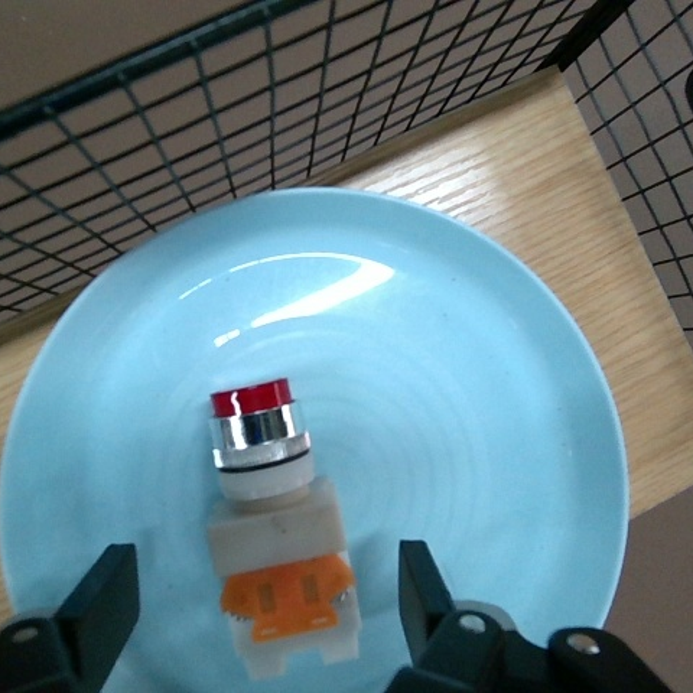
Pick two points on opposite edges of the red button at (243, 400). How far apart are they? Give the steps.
Real size ≈ 2.2 cm
Edge pixels: (214, 407), (289, 391)
Size in the image = sqrt((289 - 214)^2 + (407 - 391)^2) = 77 px
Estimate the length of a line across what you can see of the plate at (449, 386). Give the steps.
Real size ≈ 18.5 cm
Edge pixels: (7, 440), (621, 440)
Size in the image = 621 - 7 = 614 px
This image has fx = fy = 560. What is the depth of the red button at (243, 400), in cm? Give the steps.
Depth = focal length * real size / size in the image = 560 * 2.2 / 77 = 16.0 cm
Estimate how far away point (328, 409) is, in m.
0.18
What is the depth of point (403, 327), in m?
0.19
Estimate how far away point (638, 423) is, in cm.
19.8
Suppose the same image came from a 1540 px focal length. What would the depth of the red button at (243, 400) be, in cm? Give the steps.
Depth = focal length * real size / size in the image = 1540 * 2.2 / 77 = 44.0 cm
